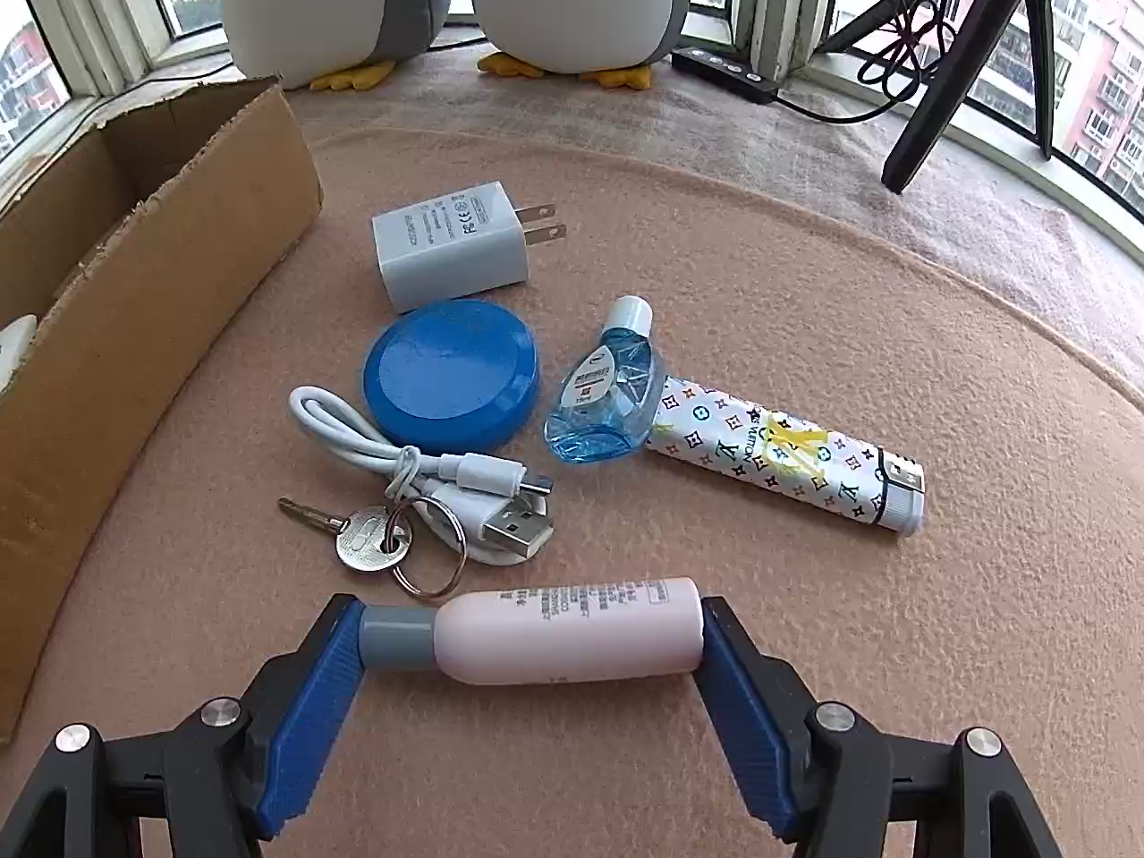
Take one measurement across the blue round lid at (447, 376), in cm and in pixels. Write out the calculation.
Actual span ≈ 5.0 cm
Edges: (362, 376), (539, 376)
Span in pixels = 539 − 362 = 177 px
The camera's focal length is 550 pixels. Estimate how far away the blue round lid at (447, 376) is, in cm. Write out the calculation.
Distance from the camera = focal length × actual span / span in pixels = 550 × 5.0 / 177 = 15.5 cm
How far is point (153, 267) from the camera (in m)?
0.132
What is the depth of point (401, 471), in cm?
13.3
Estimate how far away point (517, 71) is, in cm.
26.8
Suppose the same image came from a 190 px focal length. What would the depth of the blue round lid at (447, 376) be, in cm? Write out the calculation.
Distance from the camera = focal length × actual span / span in pixels = 190 × 5.0 / 177 = 5.4 cm
